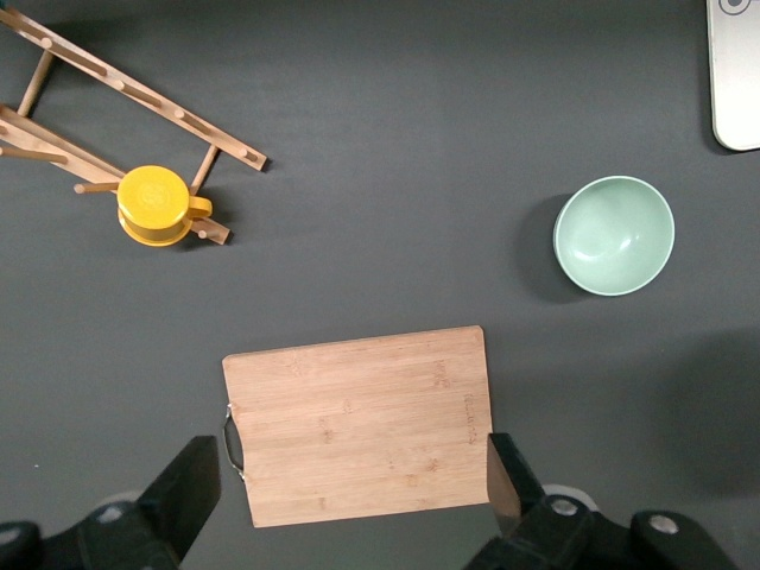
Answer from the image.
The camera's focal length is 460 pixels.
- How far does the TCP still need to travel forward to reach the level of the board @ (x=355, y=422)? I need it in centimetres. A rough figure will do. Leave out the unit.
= 42
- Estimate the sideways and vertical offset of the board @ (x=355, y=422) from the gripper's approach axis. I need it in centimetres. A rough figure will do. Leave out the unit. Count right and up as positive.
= [-3, -15]
